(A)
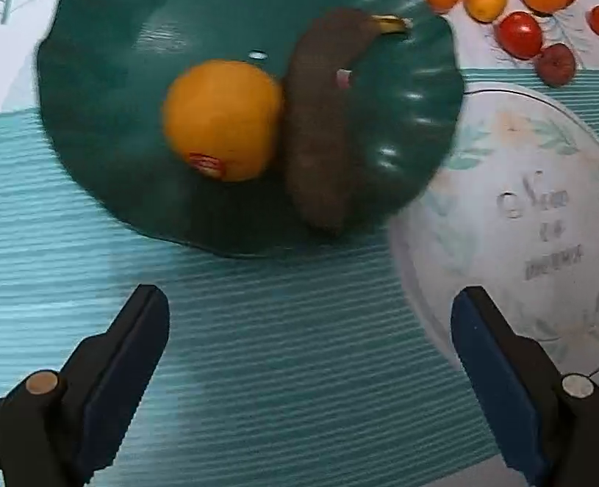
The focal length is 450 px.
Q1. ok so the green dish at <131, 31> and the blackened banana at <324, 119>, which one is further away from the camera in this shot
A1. The green dish.

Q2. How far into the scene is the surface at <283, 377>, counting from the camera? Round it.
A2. 8 inches.

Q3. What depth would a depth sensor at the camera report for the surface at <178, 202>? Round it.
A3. 8 inches.

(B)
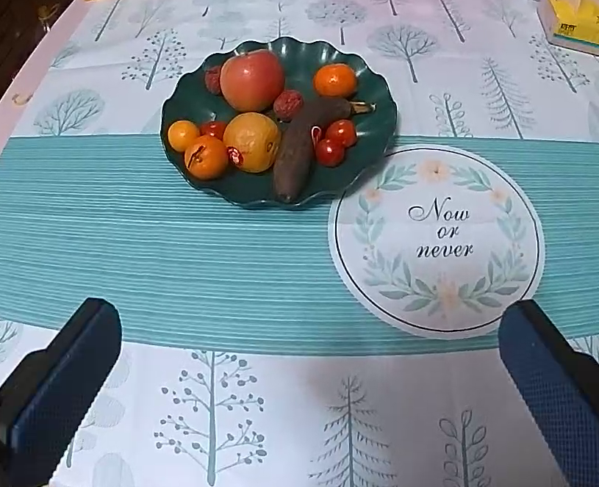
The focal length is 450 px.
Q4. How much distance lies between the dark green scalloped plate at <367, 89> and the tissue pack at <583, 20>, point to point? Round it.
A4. 14 inches.

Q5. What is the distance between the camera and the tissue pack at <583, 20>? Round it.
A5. 19 inches.

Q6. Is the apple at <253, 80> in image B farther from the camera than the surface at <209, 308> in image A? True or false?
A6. True.

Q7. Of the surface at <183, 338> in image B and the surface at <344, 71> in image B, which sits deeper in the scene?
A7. The surface at <344, 71> in image B.

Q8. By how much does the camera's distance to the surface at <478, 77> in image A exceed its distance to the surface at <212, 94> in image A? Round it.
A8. 4 inches.

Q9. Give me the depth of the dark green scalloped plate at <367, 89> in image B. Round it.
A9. 18 inches.

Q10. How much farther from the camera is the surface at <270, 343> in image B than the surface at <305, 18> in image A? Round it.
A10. 4 inches.

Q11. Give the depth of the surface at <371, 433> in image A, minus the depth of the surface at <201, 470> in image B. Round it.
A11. -4 inches.

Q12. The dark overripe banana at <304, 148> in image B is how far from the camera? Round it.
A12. 16 inches.

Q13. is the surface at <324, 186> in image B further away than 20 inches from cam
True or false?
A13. False.

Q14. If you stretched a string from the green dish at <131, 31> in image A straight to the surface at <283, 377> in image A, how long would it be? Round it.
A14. 8 inches.

